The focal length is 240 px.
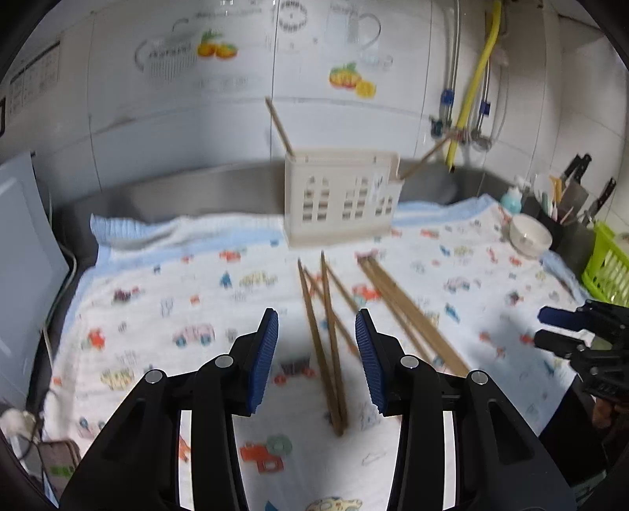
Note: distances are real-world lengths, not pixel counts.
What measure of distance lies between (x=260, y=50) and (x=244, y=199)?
0.26 meters

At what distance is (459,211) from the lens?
0.55 meters

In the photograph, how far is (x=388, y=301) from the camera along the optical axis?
0.986ft

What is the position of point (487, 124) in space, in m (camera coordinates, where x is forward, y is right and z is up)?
(0.509, 0.507, 0.388)

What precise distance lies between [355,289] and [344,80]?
361 mm

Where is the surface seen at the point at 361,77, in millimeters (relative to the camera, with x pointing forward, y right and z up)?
(357, 84, 329)

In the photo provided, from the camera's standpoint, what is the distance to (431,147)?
0.50m

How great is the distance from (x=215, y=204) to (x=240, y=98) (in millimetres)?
184

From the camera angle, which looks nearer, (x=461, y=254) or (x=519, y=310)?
(x=519, y=310)

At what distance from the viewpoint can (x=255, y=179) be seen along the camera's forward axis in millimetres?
384

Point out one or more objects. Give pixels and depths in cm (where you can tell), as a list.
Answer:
- printed cloth (165,298): 27.2 cm
- green basket (607,267)
- chopstick (279,125)
- cream slotted utensil holder (340,198): 34.8 cm
- knife rack (549,225)
- white bowl (528,234)

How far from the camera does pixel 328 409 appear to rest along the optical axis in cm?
18.9

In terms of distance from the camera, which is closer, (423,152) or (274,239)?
(274,239)

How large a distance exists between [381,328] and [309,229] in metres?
0.18

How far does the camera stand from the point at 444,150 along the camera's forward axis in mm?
520

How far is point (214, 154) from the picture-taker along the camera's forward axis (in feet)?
1.18

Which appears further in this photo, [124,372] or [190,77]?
[190,77]

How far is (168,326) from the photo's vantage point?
0.24 metres
